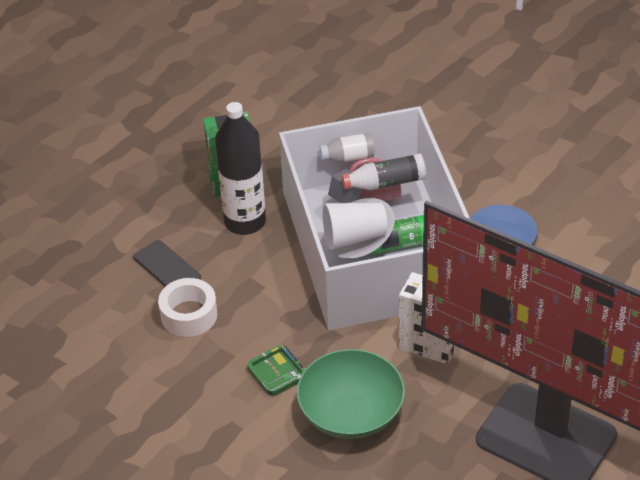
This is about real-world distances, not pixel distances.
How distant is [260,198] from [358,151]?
22.3 centimetres

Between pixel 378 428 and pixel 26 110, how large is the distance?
1.229 m

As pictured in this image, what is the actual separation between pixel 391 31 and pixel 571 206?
2.282 ft

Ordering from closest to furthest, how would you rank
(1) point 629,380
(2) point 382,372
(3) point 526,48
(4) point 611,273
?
(1) point 629,380 < (2) point 382,372 < (4) point 611,273 < (3) point 526,48

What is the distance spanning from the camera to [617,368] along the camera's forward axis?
2.579m

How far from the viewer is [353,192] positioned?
3.146 meters

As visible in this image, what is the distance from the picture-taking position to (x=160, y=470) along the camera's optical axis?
280.1 centimetres

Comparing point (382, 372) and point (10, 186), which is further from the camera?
point (10, 186)

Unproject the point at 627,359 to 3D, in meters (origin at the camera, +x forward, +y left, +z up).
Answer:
(2.550, -0.506, -0.197)

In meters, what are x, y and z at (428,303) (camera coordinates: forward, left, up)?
(2.761, -0.193, -0.113)

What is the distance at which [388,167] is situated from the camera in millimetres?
3098

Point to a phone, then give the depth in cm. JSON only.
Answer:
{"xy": [164, 263], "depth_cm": 314.7}

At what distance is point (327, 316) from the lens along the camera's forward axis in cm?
299.3

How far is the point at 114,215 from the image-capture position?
3.259m

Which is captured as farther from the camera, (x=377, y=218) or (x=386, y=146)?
(x=386, y=146)

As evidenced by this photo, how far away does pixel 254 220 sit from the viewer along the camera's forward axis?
318.6 cm

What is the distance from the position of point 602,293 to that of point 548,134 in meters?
0.964

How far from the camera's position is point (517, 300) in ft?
8.577
